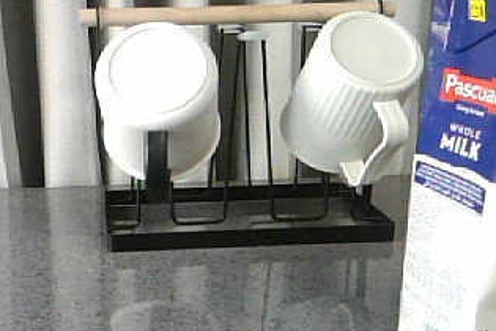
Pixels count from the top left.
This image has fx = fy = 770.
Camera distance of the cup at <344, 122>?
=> about 0.548 meters
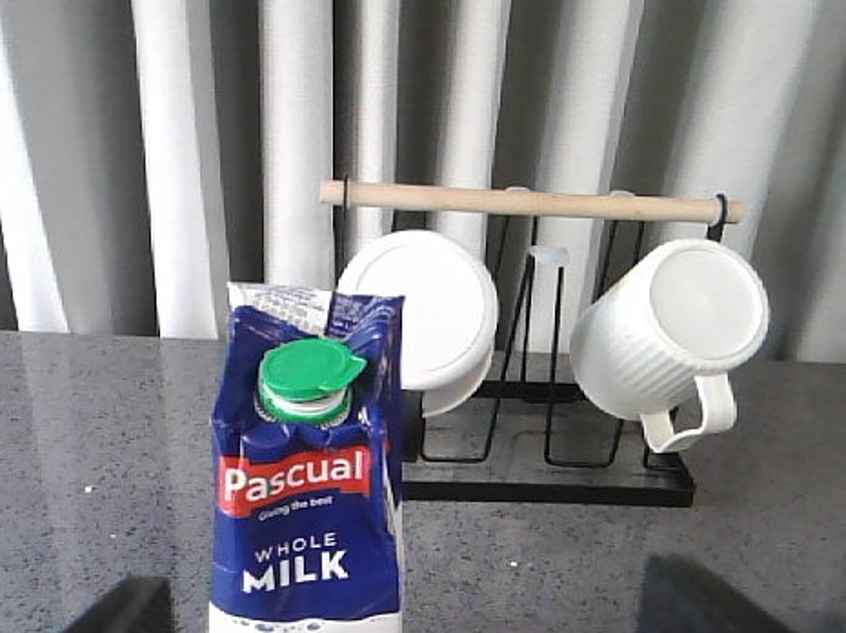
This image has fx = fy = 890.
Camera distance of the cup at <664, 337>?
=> about 0.456 meters
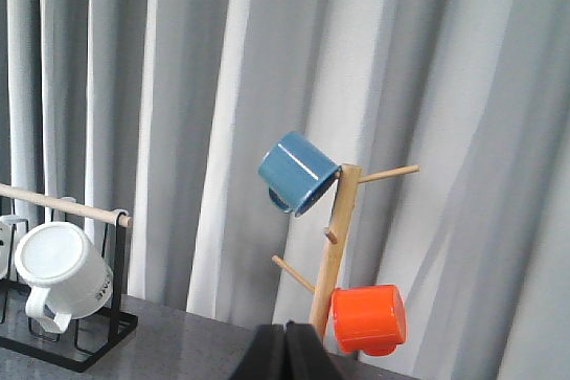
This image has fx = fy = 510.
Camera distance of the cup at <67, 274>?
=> about 0.543 meters
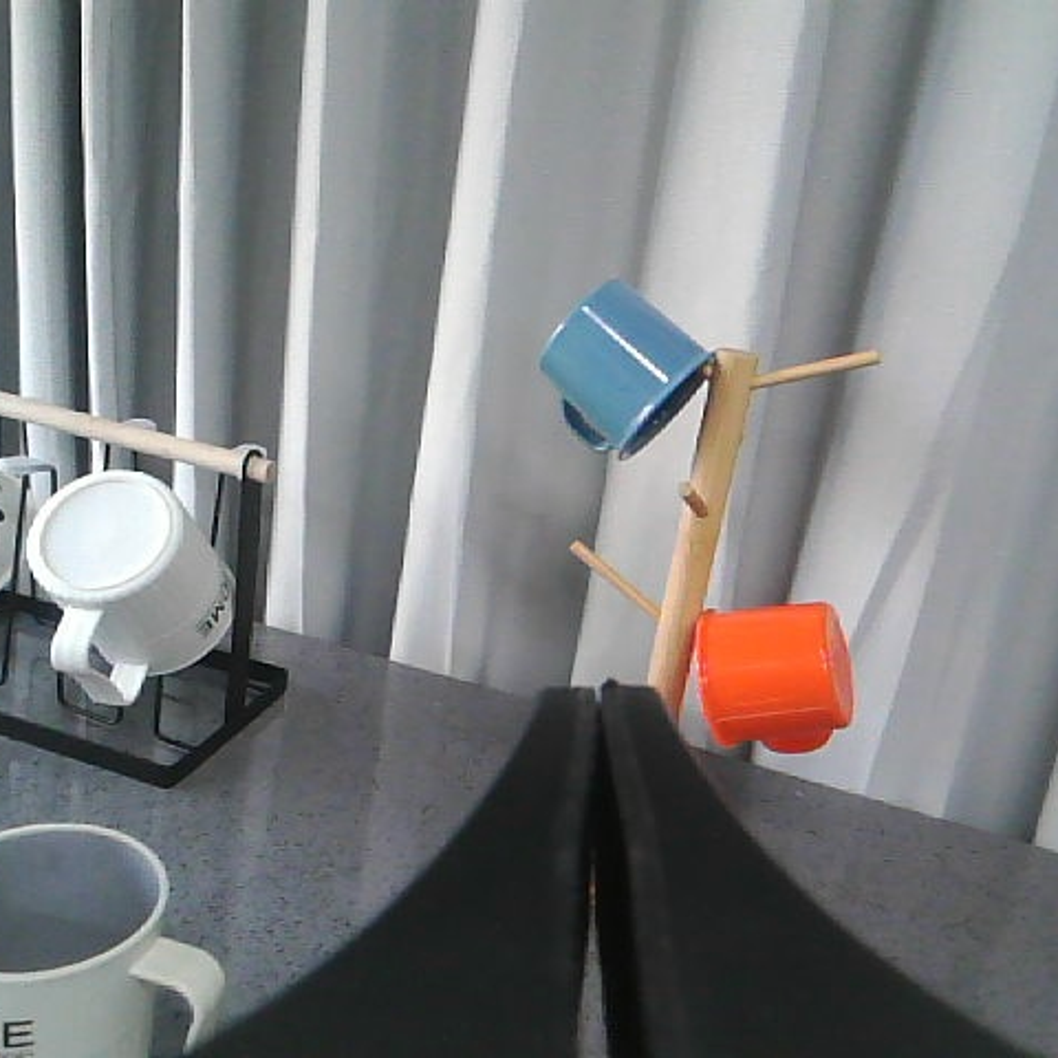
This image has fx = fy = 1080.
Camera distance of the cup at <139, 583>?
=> about 0.543 meters
